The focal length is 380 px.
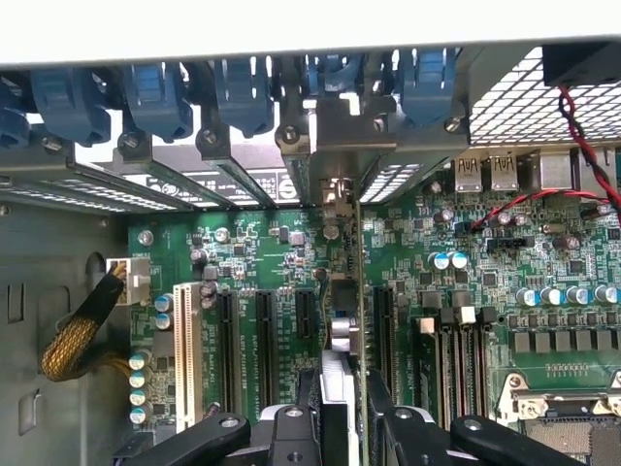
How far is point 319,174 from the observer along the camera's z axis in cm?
12.4

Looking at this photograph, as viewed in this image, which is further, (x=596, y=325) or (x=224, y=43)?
(x=596, y=325)

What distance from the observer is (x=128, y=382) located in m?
0.209

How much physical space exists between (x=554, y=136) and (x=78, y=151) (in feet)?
0.574

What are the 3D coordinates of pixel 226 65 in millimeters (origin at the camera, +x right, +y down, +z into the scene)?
(-18, -37, 81)

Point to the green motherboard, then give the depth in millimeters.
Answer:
(261, 253), 206 millimeters

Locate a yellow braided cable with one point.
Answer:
(83, 325)

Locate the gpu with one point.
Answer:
[343,334]

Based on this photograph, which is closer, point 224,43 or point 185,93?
point 224,43

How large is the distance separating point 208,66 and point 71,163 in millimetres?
45

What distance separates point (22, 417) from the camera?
0.141 meters

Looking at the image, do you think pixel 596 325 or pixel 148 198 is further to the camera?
pixel 596 325

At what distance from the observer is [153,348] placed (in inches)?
7.93

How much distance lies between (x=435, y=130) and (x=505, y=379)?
161 mm

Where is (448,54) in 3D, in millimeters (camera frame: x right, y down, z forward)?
(29, -39, 80)

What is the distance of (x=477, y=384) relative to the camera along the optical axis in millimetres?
197

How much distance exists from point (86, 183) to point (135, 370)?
0.400 ft

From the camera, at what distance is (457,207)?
0.203 metres

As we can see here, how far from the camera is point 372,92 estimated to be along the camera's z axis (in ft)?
0.306

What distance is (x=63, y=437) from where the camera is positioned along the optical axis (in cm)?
16.2
